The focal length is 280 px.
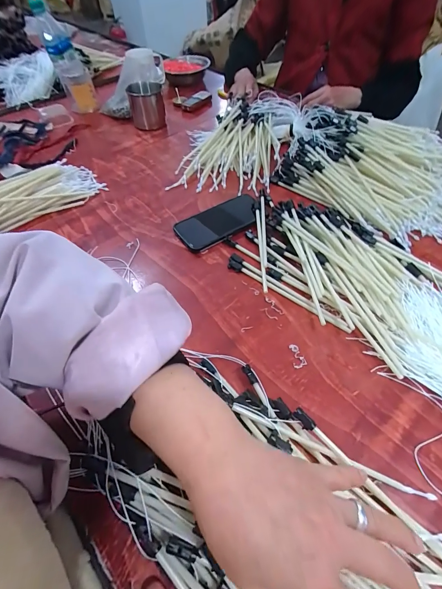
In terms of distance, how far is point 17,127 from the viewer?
28.92 inches

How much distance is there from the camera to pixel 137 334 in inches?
7.48

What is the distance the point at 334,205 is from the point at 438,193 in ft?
0.62

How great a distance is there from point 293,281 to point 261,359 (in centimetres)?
13.4

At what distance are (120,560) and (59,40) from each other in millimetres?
1064

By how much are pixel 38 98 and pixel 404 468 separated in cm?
115.9

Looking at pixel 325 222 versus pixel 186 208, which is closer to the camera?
pixel 325 222

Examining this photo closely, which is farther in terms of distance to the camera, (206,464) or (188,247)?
(188,247)

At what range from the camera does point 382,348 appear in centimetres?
36.4

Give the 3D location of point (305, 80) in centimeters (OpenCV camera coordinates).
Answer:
(27.9, -71.0, 93.3)

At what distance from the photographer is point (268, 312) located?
1.304ft

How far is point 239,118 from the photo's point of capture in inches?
24.89

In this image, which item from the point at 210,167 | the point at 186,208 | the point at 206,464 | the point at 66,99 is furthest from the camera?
the point at 66,99

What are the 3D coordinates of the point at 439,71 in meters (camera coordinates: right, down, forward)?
(0.965, -0.989, 1.246)

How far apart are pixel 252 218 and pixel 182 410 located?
385 mm

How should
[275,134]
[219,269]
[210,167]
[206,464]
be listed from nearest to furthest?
[206,464] < [219,269] < [210,167] < [275,134]

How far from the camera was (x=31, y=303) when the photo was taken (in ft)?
0.59

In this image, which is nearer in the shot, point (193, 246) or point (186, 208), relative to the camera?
point (193, 246)

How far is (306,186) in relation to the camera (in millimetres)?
552

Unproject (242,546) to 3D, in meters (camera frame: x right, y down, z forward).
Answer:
(0.012, 0.140, 0.157)

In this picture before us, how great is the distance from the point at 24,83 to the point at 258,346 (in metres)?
1.04

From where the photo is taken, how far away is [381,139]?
0.56 meters

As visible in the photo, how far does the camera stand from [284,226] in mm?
465
